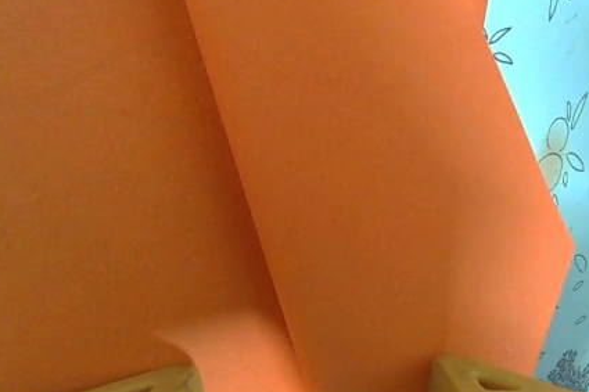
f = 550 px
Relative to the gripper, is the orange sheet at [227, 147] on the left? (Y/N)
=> Y
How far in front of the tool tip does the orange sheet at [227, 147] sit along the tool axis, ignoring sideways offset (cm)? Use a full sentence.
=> Ignoring sideways offset, the orange sheet at [227, 147] is ahead of the fingertips along the gripper's axis by 0.7 cm.
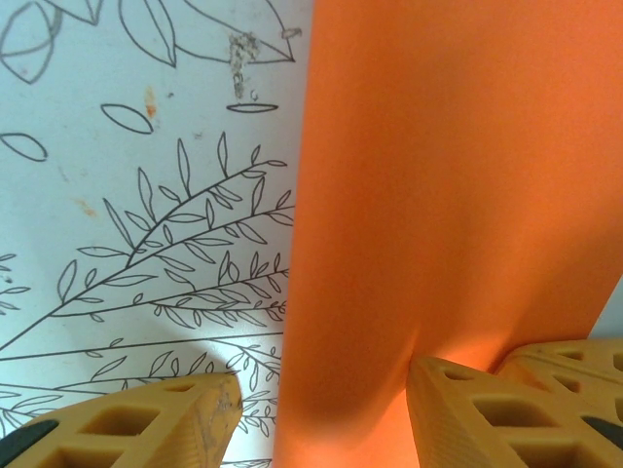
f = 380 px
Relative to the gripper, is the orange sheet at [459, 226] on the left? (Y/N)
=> N
